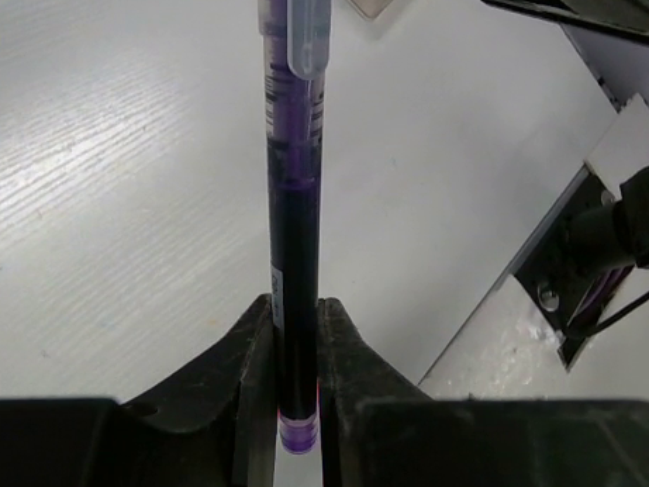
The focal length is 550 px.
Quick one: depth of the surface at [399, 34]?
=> about 51.6 cm
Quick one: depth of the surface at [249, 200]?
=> about 38.8 cm
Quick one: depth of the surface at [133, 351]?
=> about 32.2 cm
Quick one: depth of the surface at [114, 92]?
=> about 35.8 cm
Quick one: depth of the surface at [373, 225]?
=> about 44.1 cm
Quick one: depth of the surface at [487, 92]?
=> about 56.4 cm
